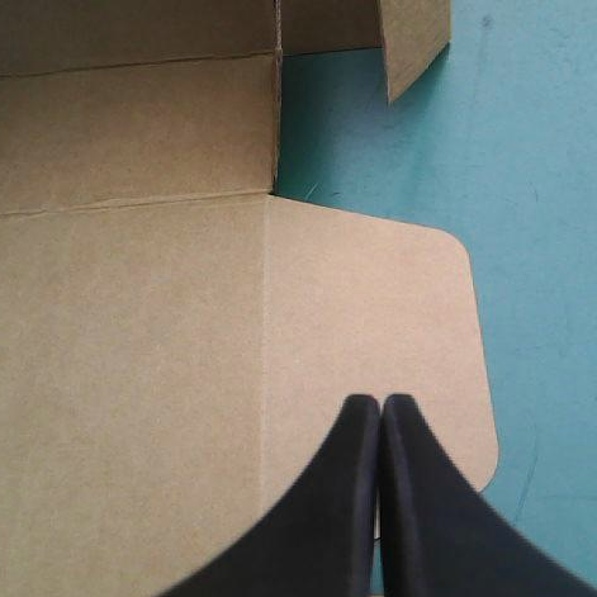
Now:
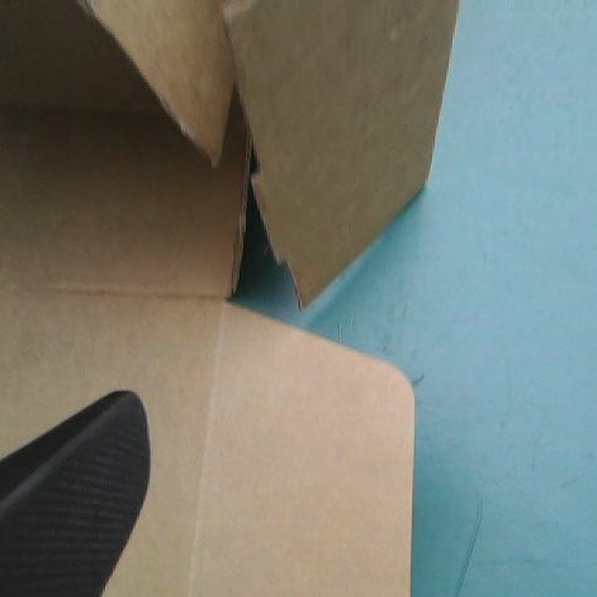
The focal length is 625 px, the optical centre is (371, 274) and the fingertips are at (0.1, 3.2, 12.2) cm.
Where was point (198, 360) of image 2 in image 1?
[247, 247]
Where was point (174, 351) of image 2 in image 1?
[222, 243]
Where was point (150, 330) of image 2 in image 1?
[197, 228]
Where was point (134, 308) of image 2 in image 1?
[180, 212]
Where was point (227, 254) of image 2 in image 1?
[265, 155]
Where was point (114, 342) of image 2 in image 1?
[163, 242]
